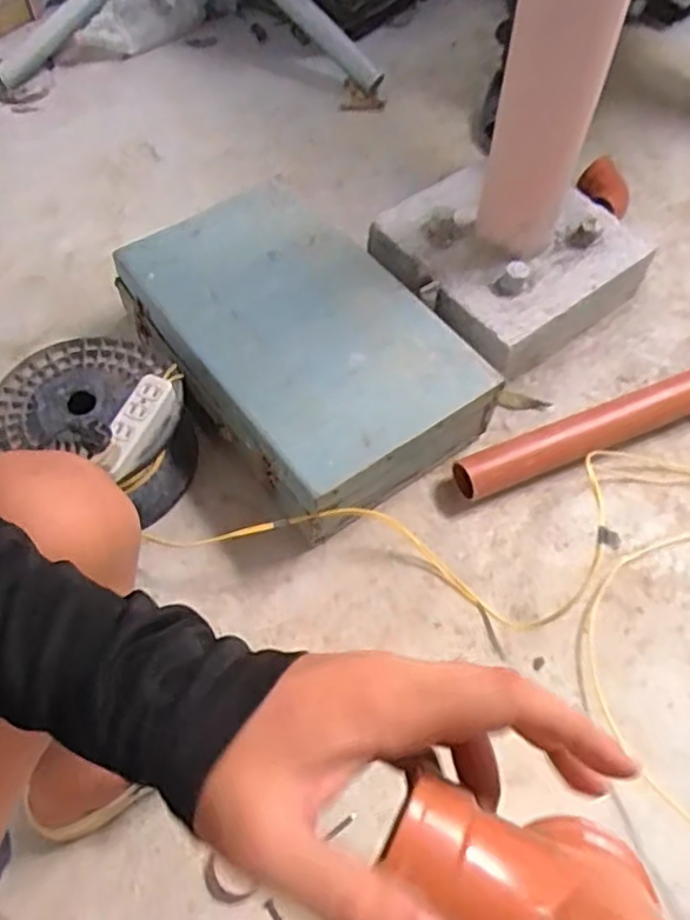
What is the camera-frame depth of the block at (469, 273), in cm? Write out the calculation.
Edges: (432, 310), (621, 174)
True size across the line of sight: about 35.4 cm
Size in pixels = sqrt((621 - 432)^2 + (310 - 174)^2) = 233 px
Focal length: about 720 px
Distance from the camera = focal length * true size / size in pixels = 720 * 35.4 / 233 = 109.4 cm
